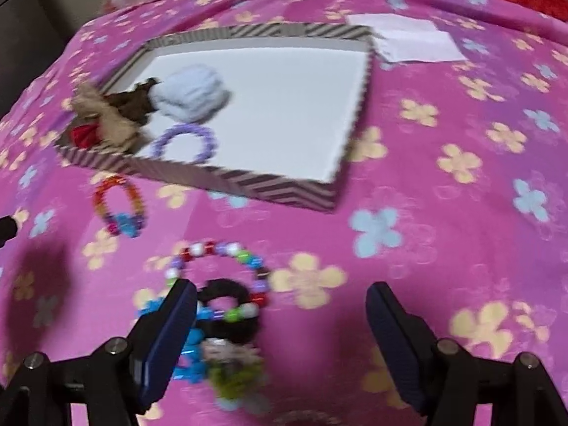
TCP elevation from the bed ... 0.059 meters
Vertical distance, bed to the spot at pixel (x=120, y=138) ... 0.027 meters
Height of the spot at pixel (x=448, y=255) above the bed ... 0.000 meters
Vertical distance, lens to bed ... 0.186 meters
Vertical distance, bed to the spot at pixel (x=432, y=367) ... 0.099 meters
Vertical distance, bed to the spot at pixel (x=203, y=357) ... 0.020 meters
